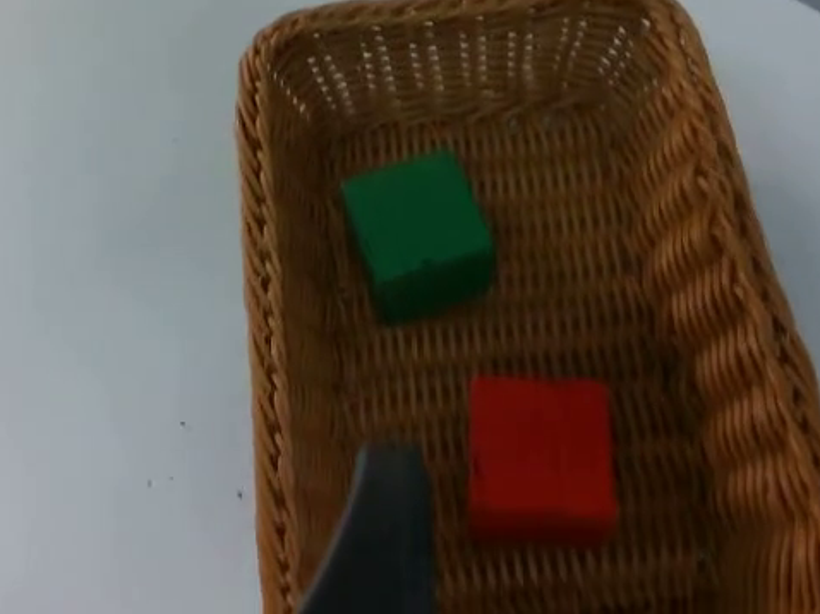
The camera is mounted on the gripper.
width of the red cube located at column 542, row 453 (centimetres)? 4.8 centimetres
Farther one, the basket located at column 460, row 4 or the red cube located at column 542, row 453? the basket
